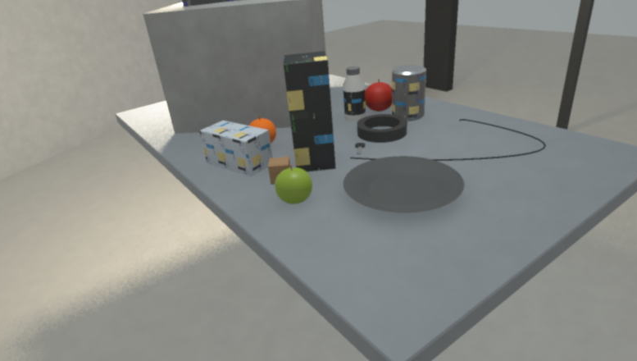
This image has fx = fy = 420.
In camera coordinates, the bottle at (354,95) has a depth of 37.2 inches.
The estimated distance from the bottle at (354,95) to the point at (212,147) is 13.5 inches.
The block at (277,166) sits 28.3 inches from the camera.
The camera depth at the box at (237,147) is 29.7 inches.
Going straight from the box at (237,147) to the point at (236,203) covers 4.7 inches.
